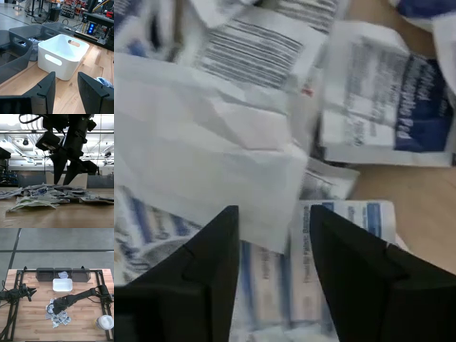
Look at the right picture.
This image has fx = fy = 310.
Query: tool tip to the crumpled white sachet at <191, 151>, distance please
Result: 4.6 cm
